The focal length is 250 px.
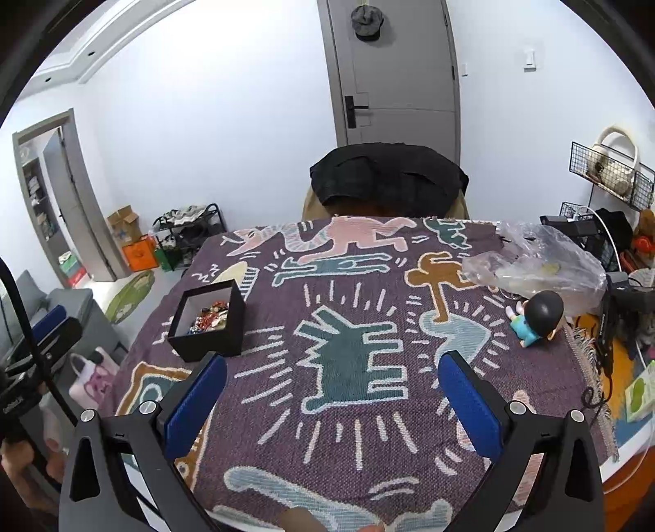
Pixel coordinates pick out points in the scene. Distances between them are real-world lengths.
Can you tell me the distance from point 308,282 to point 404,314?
0.18m

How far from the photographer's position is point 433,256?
1.588 ft

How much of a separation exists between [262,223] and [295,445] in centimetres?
195.0

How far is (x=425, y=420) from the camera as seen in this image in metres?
0.24

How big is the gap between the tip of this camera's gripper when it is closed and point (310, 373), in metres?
0.21

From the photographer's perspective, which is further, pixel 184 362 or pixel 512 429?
pixel 184 362

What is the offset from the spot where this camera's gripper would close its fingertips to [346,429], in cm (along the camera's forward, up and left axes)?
(12.0, -12.9, -1.5)

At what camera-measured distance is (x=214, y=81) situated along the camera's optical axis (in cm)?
124.0

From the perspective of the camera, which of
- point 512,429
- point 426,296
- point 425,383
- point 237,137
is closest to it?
point 512,429

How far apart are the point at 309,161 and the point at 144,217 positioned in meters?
1.76

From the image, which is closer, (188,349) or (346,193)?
(188,349)

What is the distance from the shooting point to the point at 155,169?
5.429ft

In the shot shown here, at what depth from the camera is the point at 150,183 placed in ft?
5.71

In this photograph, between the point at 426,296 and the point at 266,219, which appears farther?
the point at 266,219

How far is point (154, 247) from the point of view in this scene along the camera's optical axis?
2050 mm

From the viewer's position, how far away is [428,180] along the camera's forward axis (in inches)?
26.03

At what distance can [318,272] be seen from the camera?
1.600ft

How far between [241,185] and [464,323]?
6.197 feet

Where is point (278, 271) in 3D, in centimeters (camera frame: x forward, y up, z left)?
(50.8, 2.1, 10.9)

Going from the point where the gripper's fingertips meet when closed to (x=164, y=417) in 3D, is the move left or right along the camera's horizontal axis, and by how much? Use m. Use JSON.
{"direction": "left", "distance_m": 0.055}

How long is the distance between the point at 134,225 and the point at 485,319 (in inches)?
110.79

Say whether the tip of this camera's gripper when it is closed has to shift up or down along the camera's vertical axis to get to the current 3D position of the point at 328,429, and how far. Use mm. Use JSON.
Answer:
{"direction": "down", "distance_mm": 130}

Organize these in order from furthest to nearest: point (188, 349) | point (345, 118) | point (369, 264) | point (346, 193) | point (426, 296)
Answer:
point (345, 118), point (346, 193), point (369, 264), point (426, 296), point (188, 349)

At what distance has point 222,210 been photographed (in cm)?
191.7

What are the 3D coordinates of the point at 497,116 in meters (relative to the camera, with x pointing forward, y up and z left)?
(0.893, 0.870, -0.867)

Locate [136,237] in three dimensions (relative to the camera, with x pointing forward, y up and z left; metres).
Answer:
(2.002, 0.462, 2.015)

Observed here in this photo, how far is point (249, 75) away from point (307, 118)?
1.821ft
